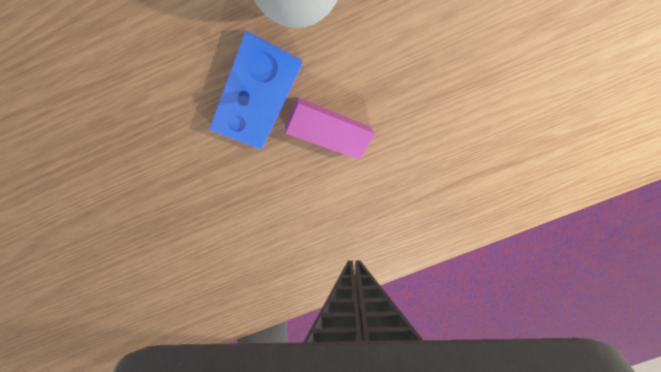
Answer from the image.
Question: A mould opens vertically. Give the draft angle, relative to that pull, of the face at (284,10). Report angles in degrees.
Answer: 47

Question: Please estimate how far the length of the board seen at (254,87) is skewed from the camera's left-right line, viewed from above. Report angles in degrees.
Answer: 61

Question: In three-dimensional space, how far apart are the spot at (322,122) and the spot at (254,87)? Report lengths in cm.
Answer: 6.9

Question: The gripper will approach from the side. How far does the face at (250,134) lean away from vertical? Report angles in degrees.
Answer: 90

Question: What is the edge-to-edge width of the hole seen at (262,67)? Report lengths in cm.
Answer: 2.6

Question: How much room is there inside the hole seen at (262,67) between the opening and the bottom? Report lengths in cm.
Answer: 0.3

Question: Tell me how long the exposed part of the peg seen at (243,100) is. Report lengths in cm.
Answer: 1.2

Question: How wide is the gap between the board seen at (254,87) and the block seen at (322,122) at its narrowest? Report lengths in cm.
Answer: 1.1

